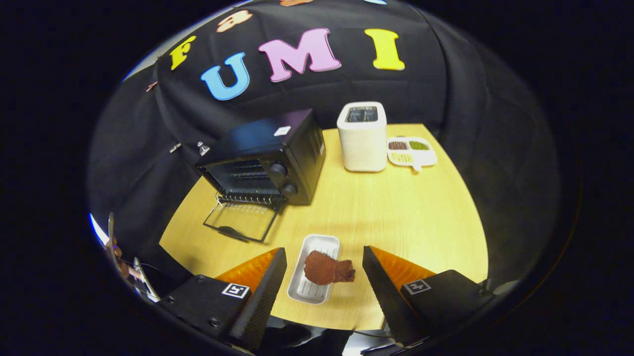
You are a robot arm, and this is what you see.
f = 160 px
camera depth of point (216,241): 0.380 meters
range offset point (291,95) behind point (446,228): 0.401 meters
d(point (384,255), point (391,174)): 0.334 meters
point (391,174) z distance from camera: 0.406 meters
point (185,203) depth from viewpoint: 0.581 meters
point (243,280) depth estimate: 0.078 meters
range to point (384,255): 0.115 meters
